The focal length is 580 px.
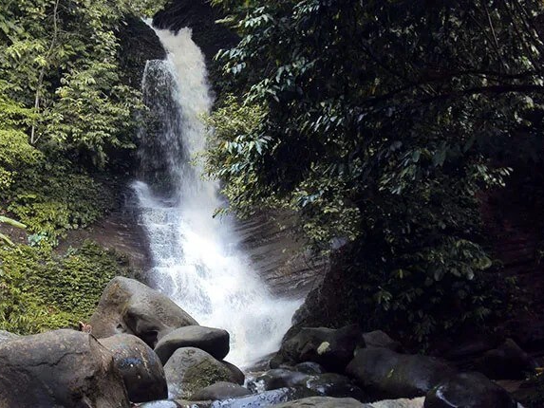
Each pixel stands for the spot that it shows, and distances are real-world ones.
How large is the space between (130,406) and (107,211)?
11.6 m

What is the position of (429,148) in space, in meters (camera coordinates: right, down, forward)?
(1.32, -0.47, 5.04)

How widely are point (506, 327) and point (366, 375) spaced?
298 centimetres

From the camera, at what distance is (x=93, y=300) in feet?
44.5

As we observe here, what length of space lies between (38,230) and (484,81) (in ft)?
37.4

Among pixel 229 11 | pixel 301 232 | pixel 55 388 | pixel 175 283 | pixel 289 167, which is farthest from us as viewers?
pixel 175 283

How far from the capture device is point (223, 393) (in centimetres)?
761

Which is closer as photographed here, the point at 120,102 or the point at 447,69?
the point at 447,69

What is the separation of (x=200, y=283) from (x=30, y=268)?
421 cm

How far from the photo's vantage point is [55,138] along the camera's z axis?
621 inches

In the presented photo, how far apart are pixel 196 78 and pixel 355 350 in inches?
597

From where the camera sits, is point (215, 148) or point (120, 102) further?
point (120, 102)

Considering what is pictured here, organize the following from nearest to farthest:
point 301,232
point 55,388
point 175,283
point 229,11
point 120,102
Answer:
point 55,388, point 229,11, point 301,232, point 175,283, point 120,102

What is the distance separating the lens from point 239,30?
22.6ft

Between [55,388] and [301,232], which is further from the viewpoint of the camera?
[301,232]

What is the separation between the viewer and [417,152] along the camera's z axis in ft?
16.1

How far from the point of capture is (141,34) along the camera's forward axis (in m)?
21.6

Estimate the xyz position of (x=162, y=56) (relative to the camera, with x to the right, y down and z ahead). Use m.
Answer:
(-4.11, -5.56, 21.77)

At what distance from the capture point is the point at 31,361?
5.12 m

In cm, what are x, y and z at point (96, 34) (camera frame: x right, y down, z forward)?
(-558, -539, 1822)

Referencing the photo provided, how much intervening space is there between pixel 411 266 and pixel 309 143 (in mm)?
4301

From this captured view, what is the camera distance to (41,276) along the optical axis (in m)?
13.3

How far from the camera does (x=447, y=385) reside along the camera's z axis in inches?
259
